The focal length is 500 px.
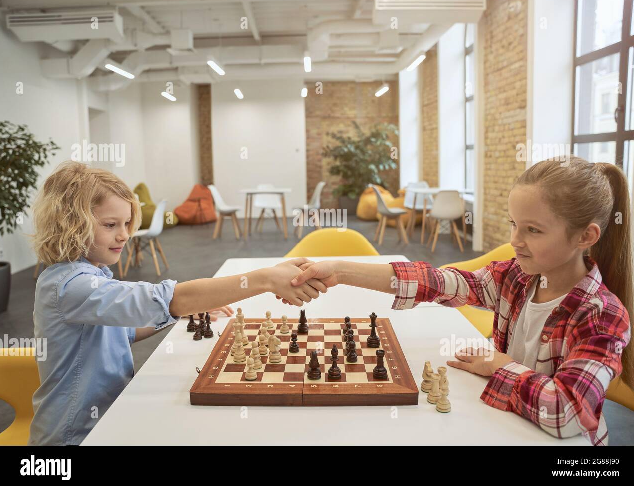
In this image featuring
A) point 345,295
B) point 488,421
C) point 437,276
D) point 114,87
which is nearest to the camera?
point 488,421

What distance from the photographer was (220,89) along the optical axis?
39.3 ft

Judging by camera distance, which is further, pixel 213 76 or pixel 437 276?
pixel 213 76

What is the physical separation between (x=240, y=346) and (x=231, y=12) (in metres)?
8.22

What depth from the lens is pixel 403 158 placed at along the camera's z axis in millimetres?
12232

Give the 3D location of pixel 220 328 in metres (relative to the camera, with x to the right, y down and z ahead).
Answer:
(-0.32, 0.29, 1.67)

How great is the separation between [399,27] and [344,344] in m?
7.80

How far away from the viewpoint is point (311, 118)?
13.0 meters

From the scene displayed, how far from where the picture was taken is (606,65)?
476 cm

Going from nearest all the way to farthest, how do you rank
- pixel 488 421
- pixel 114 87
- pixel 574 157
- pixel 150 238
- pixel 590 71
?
1. pixel 488 421
2. pixel 574 157
3. pixel 590 71
4. pixel 150 238
5. pixel 114 87

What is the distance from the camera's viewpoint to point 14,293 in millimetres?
5399

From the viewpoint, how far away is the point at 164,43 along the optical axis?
8.09 m

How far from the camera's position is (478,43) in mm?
6769

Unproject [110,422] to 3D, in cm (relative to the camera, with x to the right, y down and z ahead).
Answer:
(-43, 38, 105)

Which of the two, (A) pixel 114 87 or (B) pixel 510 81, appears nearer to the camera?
(B) pixel 510 81

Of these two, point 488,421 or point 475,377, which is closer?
point 488,421

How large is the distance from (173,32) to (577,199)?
804 cm

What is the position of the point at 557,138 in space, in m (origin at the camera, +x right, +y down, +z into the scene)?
(2.62, -1.14, 5.42)

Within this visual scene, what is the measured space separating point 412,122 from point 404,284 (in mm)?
11363

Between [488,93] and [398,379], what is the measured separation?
6.31 metres

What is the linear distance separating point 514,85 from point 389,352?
539cm

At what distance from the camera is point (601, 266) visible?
127 centimetres

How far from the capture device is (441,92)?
9377 millimetres
